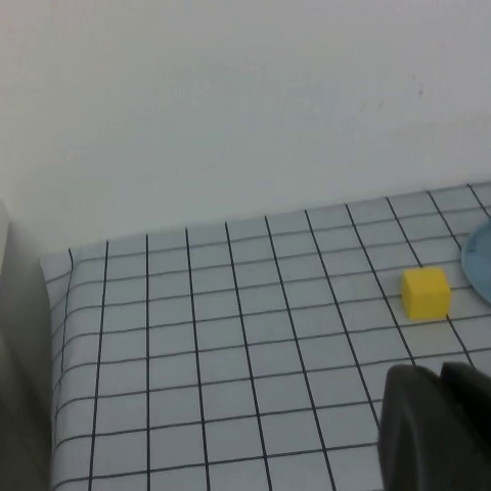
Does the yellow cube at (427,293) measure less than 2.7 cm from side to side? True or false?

False.

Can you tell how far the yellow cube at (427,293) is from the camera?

Maybe 0.597 m.

